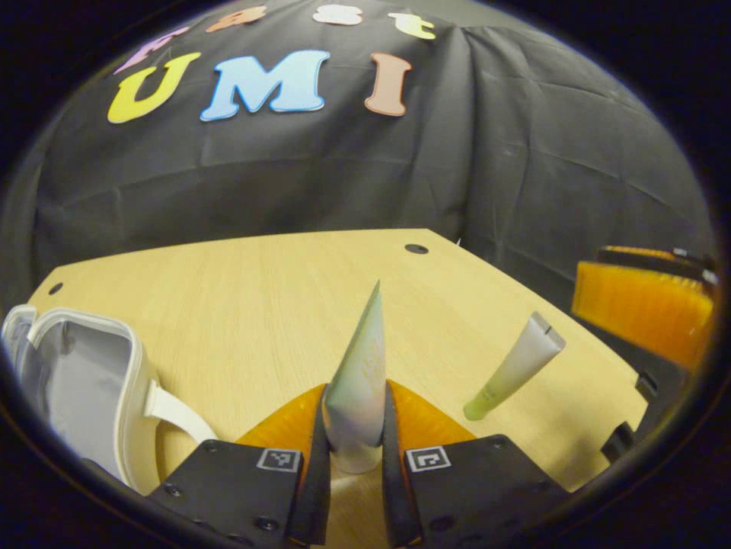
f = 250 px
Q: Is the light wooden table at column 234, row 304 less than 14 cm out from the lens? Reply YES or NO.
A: NO
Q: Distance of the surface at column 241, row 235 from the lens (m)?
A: 0.759 m
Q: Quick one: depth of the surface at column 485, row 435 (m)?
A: 0.176 m
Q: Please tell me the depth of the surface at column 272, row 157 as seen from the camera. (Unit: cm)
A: 67.4 cm
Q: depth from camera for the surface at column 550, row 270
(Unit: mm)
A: 688 mm
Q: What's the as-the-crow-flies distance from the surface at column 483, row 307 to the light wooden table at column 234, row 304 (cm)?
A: 42.2 cm
